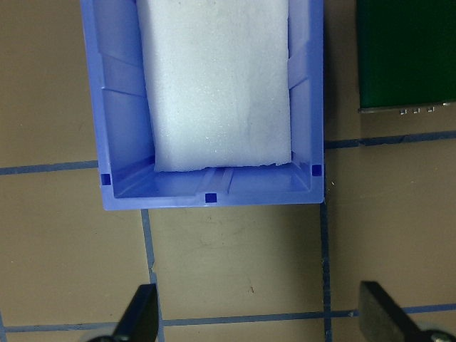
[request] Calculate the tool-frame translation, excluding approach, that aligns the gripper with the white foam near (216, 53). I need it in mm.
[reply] Left: 30 mm, then up: 167 mm
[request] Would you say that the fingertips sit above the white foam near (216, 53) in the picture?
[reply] No
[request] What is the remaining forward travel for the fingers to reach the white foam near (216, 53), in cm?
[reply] 23.8 cm
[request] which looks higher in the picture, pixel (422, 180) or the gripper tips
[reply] Pixel (422, 180)
